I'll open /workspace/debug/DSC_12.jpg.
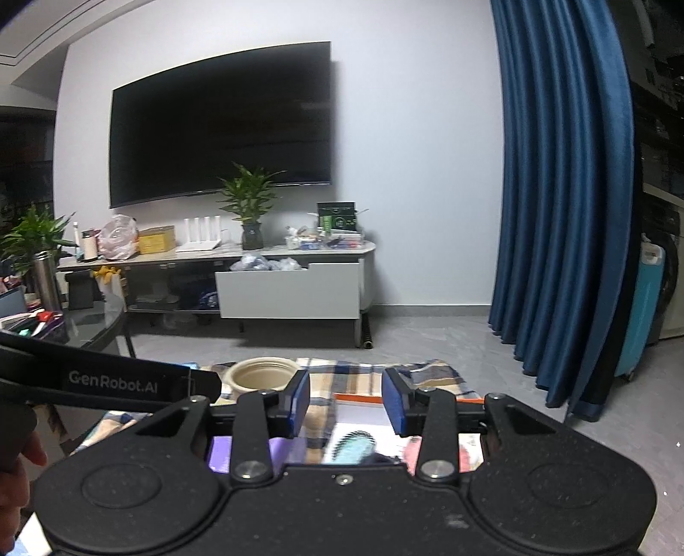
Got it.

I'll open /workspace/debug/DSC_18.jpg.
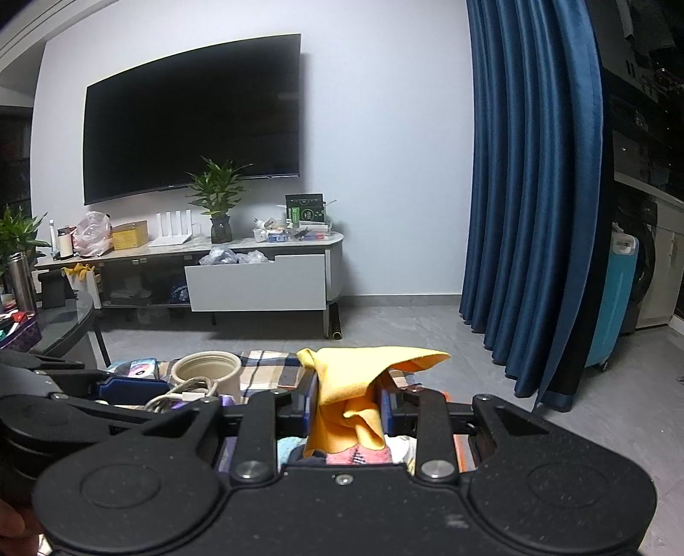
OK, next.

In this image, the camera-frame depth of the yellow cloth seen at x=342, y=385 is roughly 0.4 feet.
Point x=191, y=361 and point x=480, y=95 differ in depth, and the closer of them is point x=191, y=361.
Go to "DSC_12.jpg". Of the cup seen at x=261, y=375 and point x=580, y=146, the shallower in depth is the cup seen at x=261, y=375.
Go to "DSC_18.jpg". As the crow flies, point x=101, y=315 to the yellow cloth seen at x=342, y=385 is 6.8 feet.
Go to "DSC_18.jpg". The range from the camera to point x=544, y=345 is 2.8 feet.
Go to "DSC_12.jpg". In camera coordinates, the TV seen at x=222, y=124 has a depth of 4.6 feet.
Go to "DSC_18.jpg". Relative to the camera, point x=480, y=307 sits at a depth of 4.5 feet.
